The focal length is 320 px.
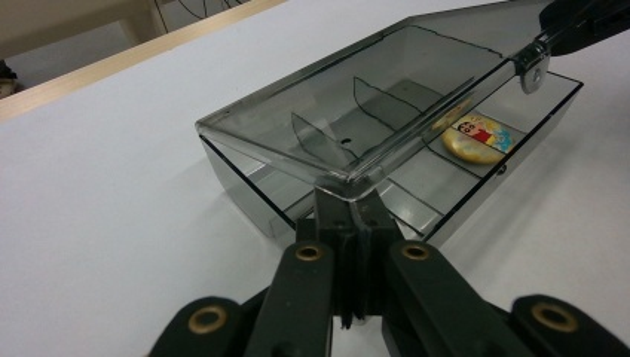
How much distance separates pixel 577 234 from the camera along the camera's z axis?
0.169 meters

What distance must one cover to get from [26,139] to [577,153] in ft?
1.328

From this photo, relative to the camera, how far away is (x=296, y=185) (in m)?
0.203

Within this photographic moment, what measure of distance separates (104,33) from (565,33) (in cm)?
272.3

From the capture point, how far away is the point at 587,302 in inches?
5.73

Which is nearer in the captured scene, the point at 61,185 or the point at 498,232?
the point at 498,232

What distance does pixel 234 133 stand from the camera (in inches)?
7.05

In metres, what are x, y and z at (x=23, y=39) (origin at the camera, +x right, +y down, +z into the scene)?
(-1.043, -0.498, 1.147)

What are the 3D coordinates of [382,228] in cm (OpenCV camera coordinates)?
(1.5, 1.1, 7.2)

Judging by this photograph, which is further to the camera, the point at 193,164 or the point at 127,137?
the point at 127,137

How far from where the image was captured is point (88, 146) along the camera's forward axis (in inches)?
9.60

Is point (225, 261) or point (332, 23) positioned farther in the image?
point (332, 23)

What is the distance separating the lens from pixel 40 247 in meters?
0.183

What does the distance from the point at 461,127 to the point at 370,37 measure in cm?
9.1

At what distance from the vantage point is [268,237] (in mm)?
179

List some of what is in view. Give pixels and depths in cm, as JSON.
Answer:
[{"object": "badge", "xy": [477, 137], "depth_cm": 20.9}, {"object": "lid", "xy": [357, 112], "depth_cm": 24.8}, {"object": "box", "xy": [245, 179], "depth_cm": 14.4}]

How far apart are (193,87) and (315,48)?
0.128m

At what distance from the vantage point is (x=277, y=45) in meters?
0.343
